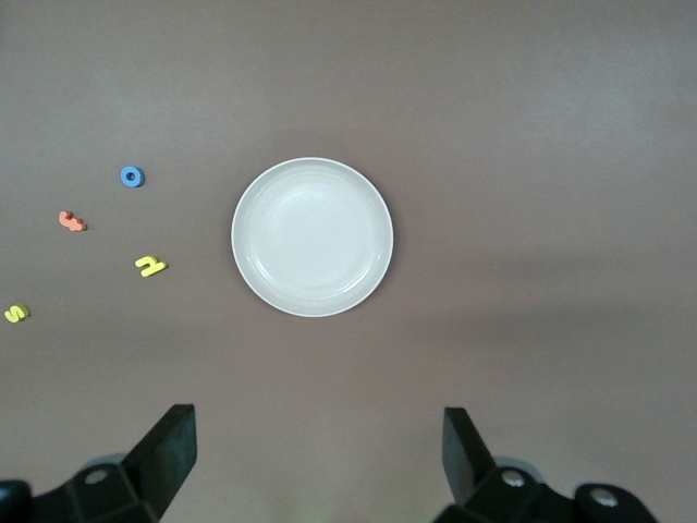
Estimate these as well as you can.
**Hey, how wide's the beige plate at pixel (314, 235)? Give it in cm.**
I'd put it at 19.9 cm.

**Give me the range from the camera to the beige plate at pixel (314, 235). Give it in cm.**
53.8 cm.

